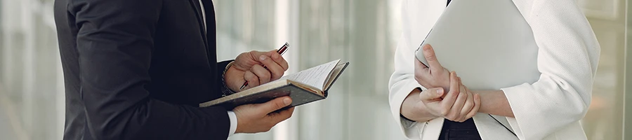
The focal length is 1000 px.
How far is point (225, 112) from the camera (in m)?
1.64
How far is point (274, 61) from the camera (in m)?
1.85
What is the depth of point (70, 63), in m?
1.61
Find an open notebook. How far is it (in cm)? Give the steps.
Pixel: (289, 87)
Opposite edges: (199, 106), (348, 64)
Size in pixels = √((348 - 199)² + (106 - 64)²) = 155 px
True size ≈ 25.0 cm
Depth = focal length × true size / size in pixels = 1000 × 25.0 / 155 = 161.3 cm
